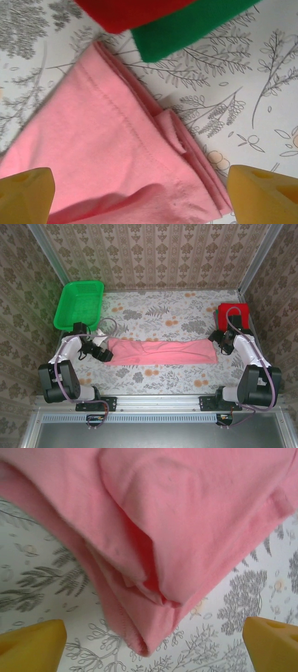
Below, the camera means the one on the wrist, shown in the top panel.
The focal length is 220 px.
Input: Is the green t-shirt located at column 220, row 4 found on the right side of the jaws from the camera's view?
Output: Yes
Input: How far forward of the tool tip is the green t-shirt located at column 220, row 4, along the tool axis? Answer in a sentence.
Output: Moving straight along its axis, the tool tip reaches the level of the green t-shirt located at column 220, row 4 after 31 mm.
